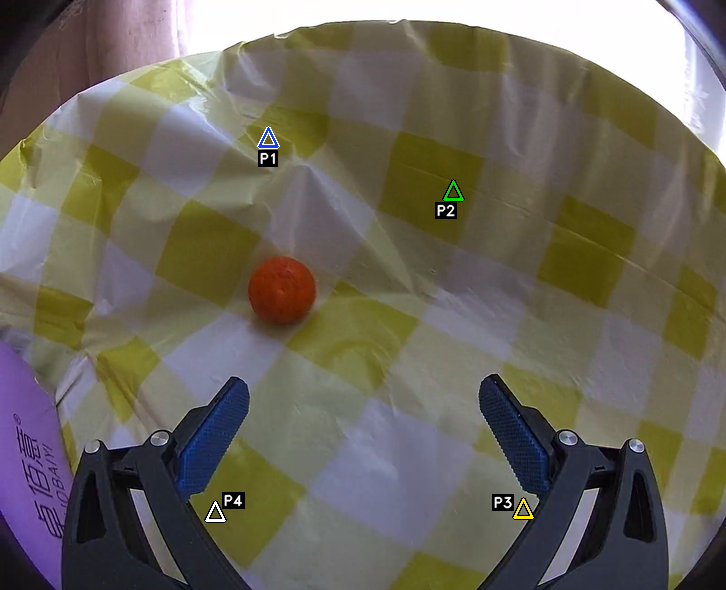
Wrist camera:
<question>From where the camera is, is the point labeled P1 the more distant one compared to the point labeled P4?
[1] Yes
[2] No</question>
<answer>1</answer>
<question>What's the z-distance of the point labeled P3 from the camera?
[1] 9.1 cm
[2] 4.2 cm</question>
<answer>1</answer>
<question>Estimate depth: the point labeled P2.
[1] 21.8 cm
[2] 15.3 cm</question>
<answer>2</answer>
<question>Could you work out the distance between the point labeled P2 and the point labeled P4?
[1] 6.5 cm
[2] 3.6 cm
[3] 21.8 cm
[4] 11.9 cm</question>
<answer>3</answer>
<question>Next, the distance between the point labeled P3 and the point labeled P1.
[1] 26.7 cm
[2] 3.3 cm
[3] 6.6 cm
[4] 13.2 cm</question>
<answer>1</answer>
